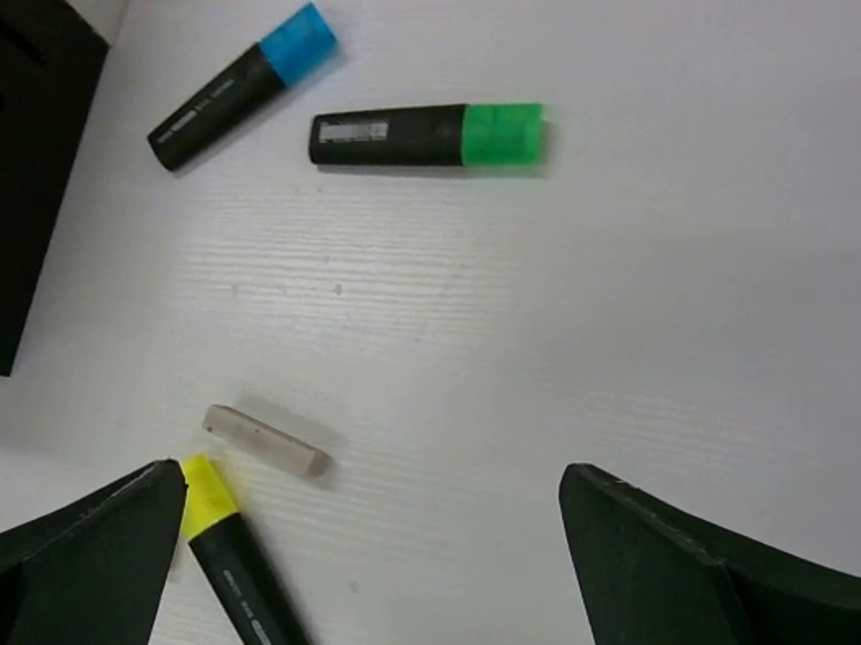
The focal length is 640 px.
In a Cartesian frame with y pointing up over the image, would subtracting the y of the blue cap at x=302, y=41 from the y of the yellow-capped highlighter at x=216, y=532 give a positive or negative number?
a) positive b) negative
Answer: b
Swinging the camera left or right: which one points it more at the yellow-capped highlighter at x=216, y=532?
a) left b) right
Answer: a
